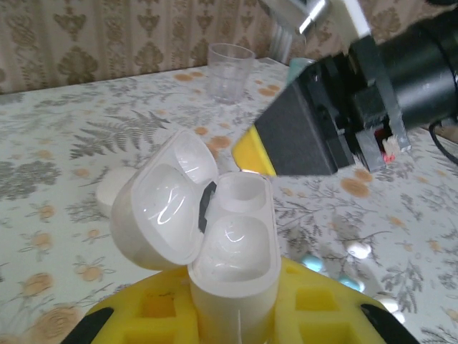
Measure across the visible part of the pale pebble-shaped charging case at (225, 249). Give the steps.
True size ≈ 4.2 cm
Opposite edges: (145, 164), (274, 300)
Size in the image = √((274 − 145)² + (300 − 164)²) = 187 px
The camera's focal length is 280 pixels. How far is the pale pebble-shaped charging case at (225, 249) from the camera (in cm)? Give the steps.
Distance = focal length × true size / size in the image = 280 × 4.2 / 187 = 6.3 cm
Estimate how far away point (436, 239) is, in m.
0.337
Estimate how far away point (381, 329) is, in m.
0.053
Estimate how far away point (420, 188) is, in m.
0.420
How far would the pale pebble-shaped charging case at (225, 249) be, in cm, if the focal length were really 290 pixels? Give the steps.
Distance = focal length × true size / size in the image = 290 × 4.2 / 187 = 6.5 cm
